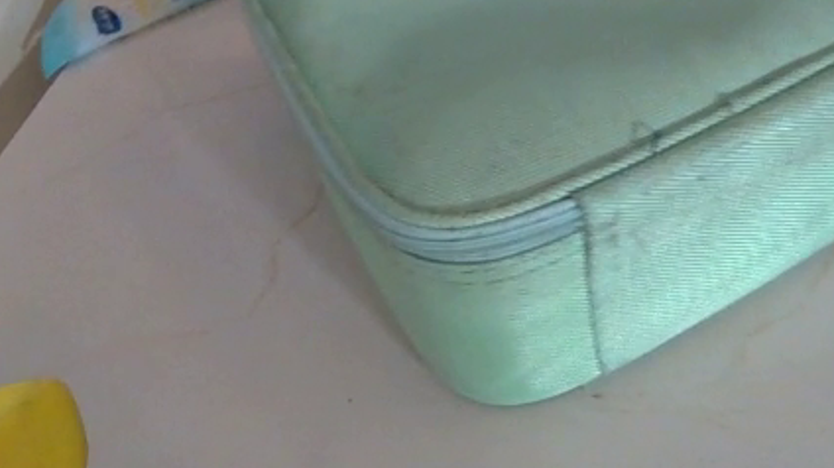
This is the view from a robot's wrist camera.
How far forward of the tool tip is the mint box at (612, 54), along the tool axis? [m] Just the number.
0.160
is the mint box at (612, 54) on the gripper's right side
Yes.
